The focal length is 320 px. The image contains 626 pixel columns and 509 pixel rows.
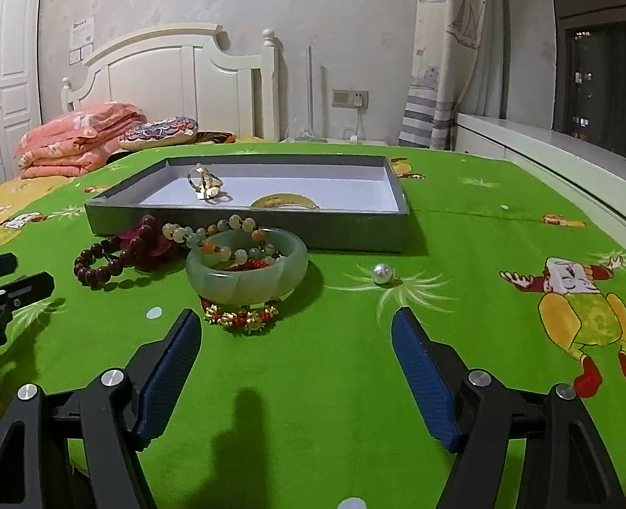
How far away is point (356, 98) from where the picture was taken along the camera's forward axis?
1.383m

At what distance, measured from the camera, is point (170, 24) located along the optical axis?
123.1 centimetres

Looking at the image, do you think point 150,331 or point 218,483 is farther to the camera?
point 150,331

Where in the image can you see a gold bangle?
(284, 201)

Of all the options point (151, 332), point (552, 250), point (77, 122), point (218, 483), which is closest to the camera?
point (218, 483)

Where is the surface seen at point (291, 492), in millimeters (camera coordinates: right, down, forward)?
(-6, 86, 92)

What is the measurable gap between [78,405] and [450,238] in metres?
0.267

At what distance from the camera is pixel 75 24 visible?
126.8 centimetres

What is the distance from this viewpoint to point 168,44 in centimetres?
129.7

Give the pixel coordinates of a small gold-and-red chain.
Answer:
(239, 317)

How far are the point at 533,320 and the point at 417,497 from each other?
13.1 cm

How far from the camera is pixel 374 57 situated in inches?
49.76

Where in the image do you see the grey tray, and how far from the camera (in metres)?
(346, 231), 0.228 metres

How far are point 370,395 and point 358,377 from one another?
1.2 cm

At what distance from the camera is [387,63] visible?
1271 millimetres

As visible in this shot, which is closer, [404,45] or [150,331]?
[150,331]

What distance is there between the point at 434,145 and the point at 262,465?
105.2 cm

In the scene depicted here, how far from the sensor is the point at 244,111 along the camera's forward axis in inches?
57.20

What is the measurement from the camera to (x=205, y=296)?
17.5cm

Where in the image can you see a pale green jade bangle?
[246, 277]

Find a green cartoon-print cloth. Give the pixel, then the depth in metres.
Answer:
(475, 316), 0.170 metres

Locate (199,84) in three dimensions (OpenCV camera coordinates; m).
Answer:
(-0.577, -0.873, 1.404)
